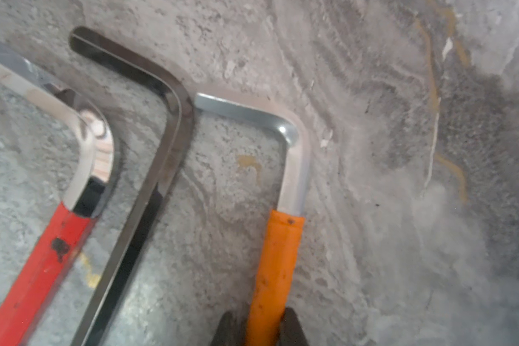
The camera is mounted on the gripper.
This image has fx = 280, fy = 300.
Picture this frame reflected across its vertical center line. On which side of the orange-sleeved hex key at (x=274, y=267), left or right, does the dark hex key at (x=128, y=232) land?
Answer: Right.
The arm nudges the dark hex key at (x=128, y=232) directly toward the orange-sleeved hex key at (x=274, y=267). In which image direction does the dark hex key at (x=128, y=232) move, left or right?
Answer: Right.
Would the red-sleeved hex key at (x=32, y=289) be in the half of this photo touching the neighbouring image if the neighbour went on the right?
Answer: No.
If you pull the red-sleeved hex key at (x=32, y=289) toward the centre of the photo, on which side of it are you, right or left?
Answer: Right.
